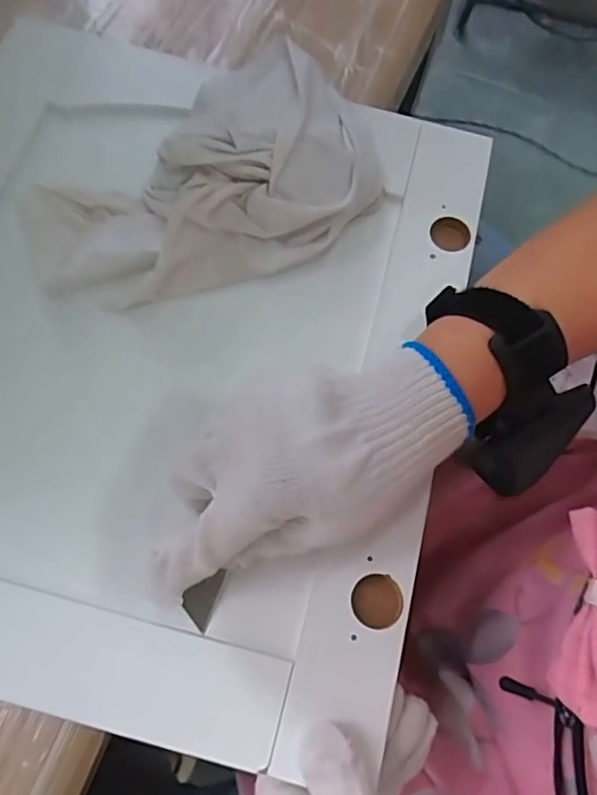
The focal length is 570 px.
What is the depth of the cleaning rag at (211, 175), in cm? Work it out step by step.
Edges: (49, 291), (352, 107)
True span ≈ 20.7 cm
Span in pixels = √((352 − 49)² + (291 − 107)²) = 354 px
Depth = focal length × true span / span in pixels = 570 × 20.7 / 354 = 33.3 cm
